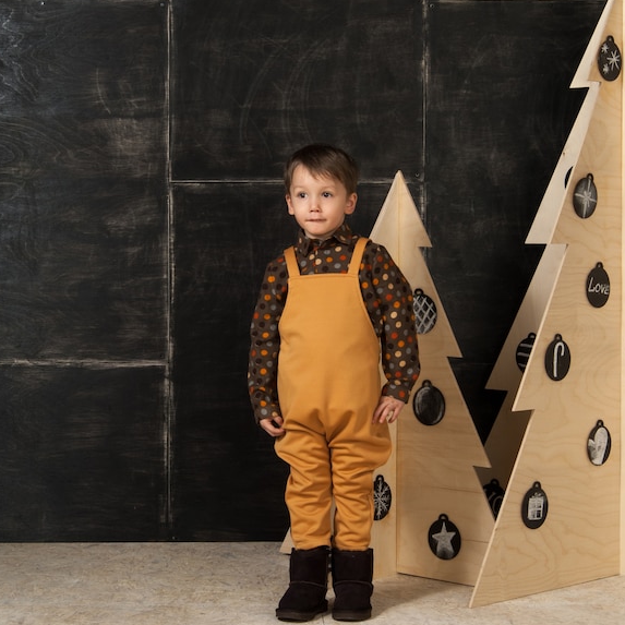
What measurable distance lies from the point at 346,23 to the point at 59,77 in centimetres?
88

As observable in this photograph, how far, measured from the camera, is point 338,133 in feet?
9.67

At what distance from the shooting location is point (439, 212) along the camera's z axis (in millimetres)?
2952

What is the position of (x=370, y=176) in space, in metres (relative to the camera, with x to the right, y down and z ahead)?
(0.18, -0.42, 2.95)

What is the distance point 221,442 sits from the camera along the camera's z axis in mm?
2963

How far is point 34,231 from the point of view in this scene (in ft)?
9.62

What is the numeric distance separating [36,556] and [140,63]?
4.89ft

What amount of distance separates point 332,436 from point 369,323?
288mm

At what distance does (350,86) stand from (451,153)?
14.4 inches

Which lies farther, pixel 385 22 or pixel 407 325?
pixel 385 22

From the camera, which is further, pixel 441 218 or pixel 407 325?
pixel 441 218

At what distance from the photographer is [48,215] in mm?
2933

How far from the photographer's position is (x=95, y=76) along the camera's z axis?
2.93 m

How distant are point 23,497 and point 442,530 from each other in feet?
4.21

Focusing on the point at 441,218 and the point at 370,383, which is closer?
the point at 370,383

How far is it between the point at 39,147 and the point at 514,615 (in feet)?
6.22

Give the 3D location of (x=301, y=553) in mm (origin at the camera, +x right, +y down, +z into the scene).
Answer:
(-26, 579, 2323)

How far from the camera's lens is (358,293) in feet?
7.49

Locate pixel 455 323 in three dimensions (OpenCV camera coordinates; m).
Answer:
(0.44, 0.03, 2.96)

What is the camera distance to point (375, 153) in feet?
9.67

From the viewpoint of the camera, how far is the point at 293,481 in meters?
2.35
